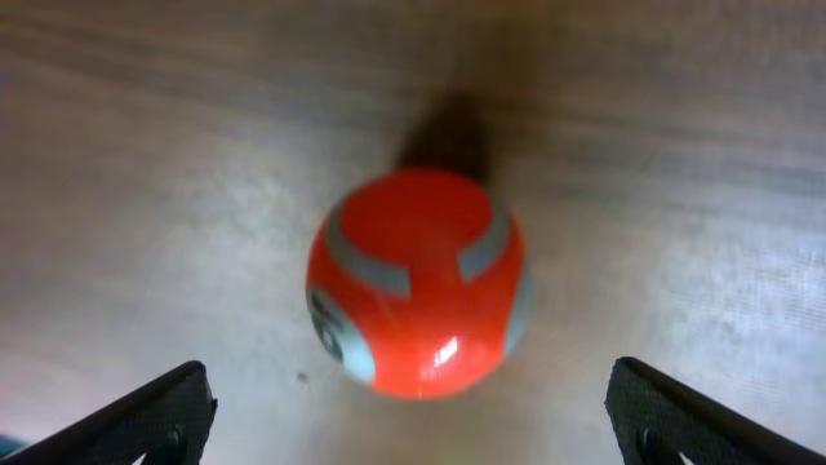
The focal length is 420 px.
Tell me the distance between the camera and the red ball toy at [420, 279]. Answer: 0.088m
Planning a pinch grasp on the red ball toy at [420, 279]: how wide is it? Answer: 0.052m
